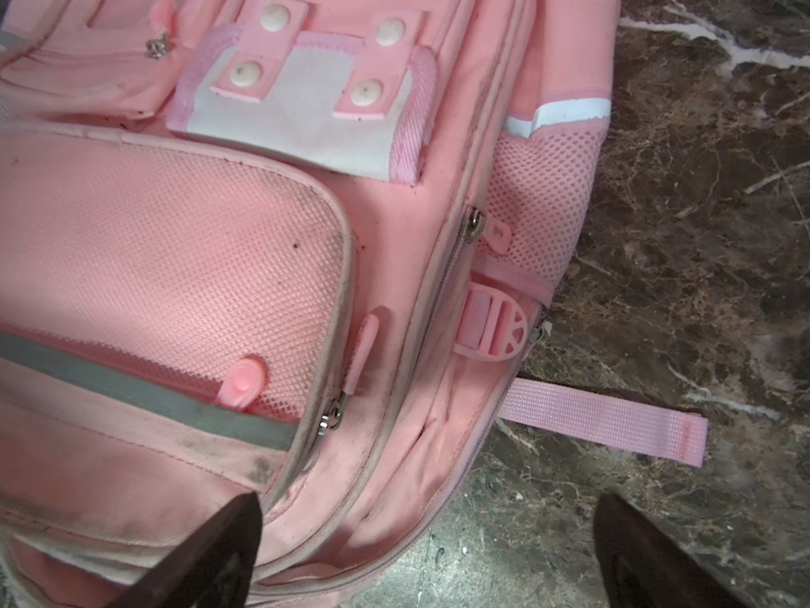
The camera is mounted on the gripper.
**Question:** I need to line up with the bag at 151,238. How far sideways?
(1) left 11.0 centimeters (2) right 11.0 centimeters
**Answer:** 1

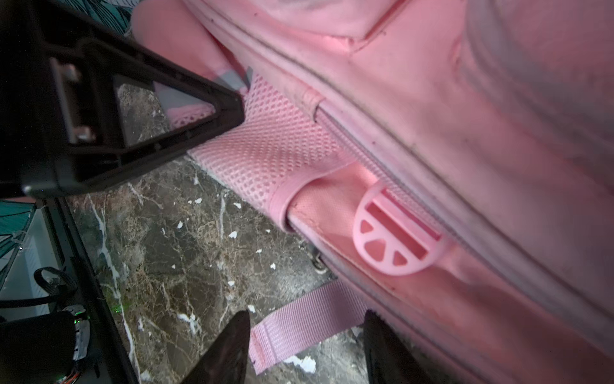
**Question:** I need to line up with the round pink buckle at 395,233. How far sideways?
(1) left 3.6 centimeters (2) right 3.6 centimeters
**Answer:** 2

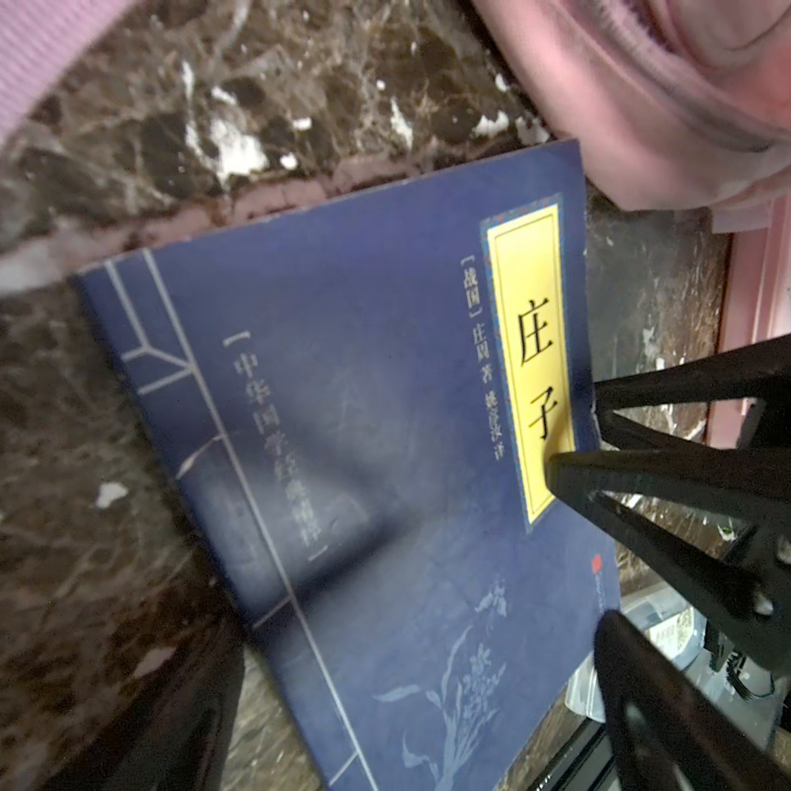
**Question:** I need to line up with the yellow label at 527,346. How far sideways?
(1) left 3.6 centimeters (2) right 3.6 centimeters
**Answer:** 2

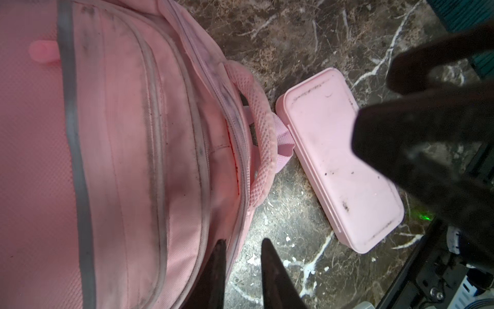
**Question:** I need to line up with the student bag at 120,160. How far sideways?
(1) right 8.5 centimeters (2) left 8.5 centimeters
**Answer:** 2

